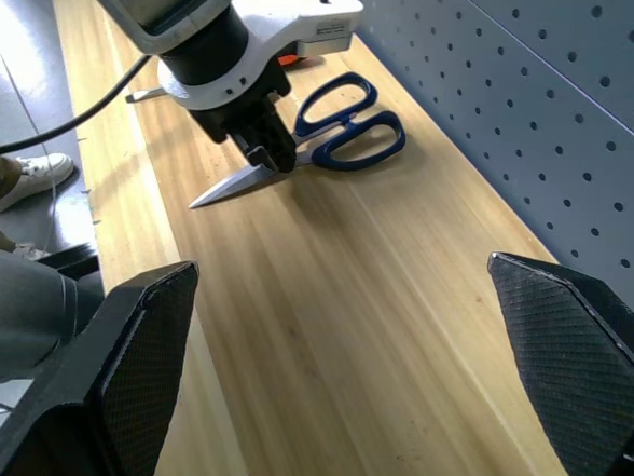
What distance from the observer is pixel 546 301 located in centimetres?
8.1

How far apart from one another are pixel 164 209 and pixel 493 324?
241 millimetres

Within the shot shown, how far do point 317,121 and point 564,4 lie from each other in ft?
0.635

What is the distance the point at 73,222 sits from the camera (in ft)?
3.505

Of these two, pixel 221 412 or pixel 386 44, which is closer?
pixel 221 412

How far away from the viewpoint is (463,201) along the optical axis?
0.321m

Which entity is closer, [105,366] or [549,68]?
[105,366]

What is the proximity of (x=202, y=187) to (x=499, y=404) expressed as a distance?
24.9 cm

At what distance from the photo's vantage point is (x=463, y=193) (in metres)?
0.325

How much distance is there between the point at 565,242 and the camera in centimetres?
29.4

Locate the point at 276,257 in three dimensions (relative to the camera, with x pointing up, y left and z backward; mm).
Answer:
(-13, 27, -290)

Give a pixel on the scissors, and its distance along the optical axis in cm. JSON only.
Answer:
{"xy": [343, 133], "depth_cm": 34.4}

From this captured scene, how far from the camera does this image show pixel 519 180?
316mm

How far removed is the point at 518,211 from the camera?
0.328 metres

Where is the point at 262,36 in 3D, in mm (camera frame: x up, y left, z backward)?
(109, 29, -230)

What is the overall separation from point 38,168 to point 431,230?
3.787 feet

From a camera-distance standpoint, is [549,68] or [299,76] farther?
[299,76]

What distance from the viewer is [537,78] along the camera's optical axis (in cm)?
26.7
